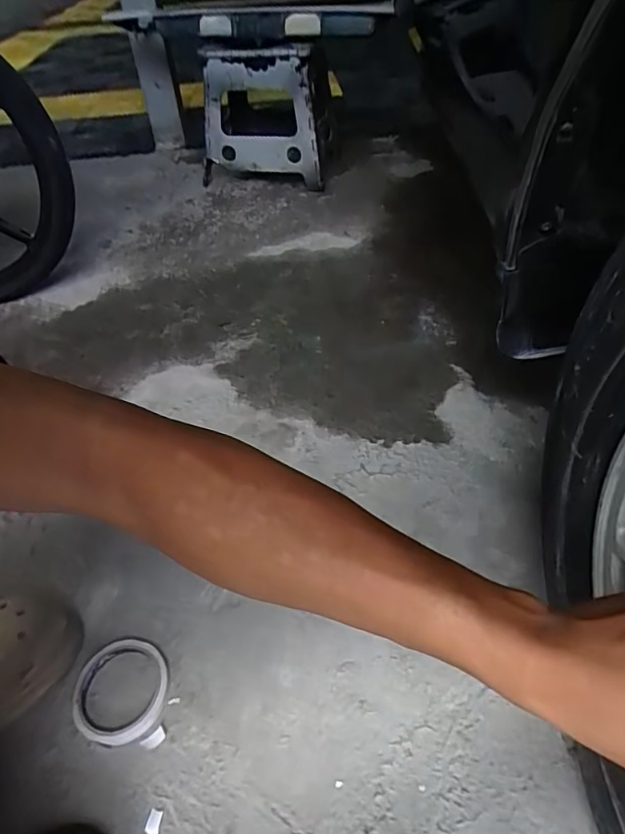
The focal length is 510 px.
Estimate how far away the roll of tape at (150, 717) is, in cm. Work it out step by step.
Edge pixels: (121, 638), (121, 746)
True span ≈ 10.8 cm
Span in pixels = 746 - 638 = 108 px
Distance = focal length · true span / span in pixels = 510 · 10.8 / 108 = 51.0 cm
